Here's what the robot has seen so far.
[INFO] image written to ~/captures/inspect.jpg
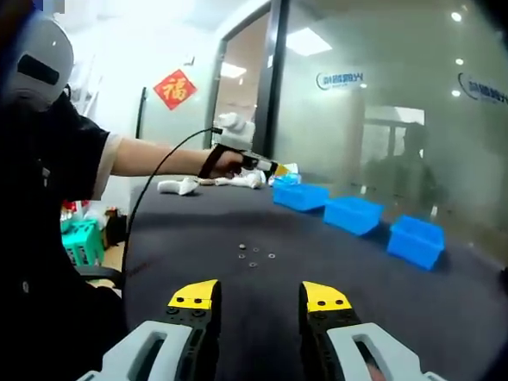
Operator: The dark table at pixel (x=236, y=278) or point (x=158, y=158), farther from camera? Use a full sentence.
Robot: Checking the dark table at pixel (x=236, y=278) against point (x=158, y=158), the farther from the camera turns out to be point (x=158, y=158).
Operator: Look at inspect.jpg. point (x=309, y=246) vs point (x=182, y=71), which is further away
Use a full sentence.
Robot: When point (x=309, y=246) and point (x=182, y=71) are compared by camera distance, the farther is point (x=182, y=71).
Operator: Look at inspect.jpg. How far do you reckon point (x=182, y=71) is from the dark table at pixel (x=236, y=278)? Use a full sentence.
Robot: Measured point to point, point (x=182, y=71) and the dark table at pixel (x=236, y=278) are 76.6 inches apart.
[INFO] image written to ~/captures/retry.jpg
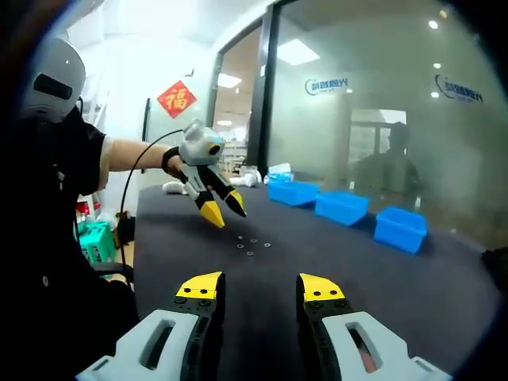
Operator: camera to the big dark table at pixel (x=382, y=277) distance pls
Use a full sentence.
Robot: The distance from the camera to the big dark table at pixel (x=382, y=277) comes out to 6.6 inches.
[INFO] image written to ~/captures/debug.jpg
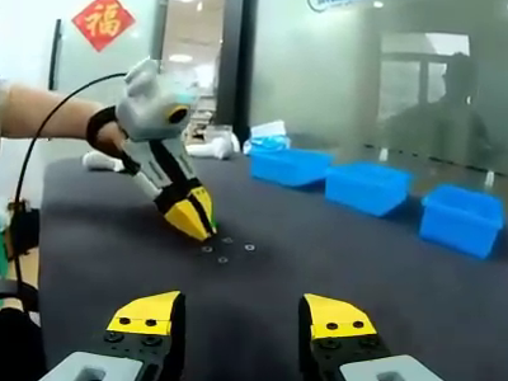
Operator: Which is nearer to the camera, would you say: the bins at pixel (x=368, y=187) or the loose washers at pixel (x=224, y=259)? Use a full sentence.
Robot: Looking at the bins at pixel (x=368, y=187) and the loose washers at pixel (x=224, y=259), what sits nearer the lens is the loose washers.
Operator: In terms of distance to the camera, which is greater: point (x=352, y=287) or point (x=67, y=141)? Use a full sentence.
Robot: Between point (x=352, y=287) and point (x=67, y=141), the more distant from the lens is point (x=67, y=141).
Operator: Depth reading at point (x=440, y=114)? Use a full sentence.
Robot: Looking through the camera, point (x=440, y=114) is about 19.6 inches away.
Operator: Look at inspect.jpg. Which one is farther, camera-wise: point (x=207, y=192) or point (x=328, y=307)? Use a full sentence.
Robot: Ranking point (x=207, y=192) and point (x=328, y=307) by depth, the farther comes out as point (x=207, y=192).
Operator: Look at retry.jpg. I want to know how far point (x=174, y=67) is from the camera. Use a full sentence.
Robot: The distance from the camera to point (x=174, y=67) comes out to 49.1 inches.
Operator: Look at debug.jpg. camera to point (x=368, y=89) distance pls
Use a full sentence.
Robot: Point (x=368, y=89) has a depth from the camera of 24.8 inches.
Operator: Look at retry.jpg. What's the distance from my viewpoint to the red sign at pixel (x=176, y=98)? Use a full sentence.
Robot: The scene depth at the red sign at pixel (x=176, y=98) is 54.9 inches.
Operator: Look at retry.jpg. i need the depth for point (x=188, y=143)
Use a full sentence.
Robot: The distance from the camera to point (x=188, y=143) is 10.5 inches.
